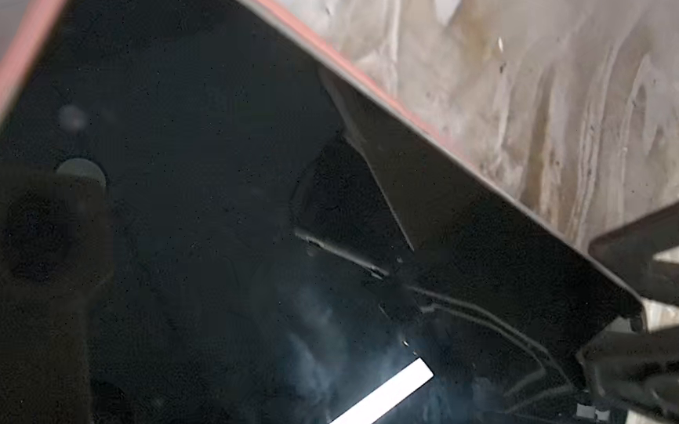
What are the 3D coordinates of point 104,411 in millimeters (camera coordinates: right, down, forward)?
(-34, 28, 79)

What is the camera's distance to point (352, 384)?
0.331ft

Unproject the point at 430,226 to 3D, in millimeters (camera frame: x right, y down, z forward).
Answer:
(20, 4, 111)

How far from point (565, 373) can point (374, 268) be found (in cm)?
6.6

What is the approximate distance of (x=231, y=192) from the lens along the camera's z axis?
0.295 feet

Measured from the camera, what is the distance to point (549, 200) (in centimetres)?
14.2

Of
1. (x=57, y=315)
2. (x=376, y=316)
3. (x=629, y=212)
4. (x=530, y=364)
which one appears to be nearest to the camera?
(x=57, y=315)

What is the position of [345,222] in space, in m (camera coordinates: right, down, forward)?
(0.002, 0.002, 0.100)

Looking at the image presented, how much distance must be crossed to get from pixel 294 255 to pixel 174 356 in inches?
0.98

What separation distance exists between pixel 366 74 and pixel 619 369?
0.271ft

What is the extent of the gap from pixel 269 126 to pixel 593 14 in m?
0.114

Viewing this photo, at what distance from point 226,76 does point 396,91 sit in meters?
0.041

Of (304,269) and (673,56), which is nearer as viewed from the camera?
(304,269)

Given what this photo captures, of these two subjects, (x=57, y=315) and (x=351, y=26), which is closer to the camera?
(x=57, y=315)

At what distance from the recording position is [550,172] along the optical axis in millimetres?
142

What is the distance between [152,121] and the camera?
0.084m

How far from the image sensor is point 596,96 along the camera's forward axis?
15.5 cm

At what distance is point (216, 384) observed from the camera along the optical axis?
8.8 centimetres

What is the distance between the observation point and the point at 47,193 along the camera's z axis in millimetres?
77

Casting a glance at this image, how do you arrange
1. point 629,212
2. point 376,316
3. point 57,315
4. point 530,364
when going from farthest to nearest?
point 629,212, point 530,364, point 376,316, point 57,315

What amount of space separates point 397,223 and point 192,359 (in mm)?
45

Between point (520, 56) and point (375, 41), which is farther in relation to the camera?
point (520, 56)

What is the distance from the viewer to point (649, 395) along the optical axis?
0.367 feet
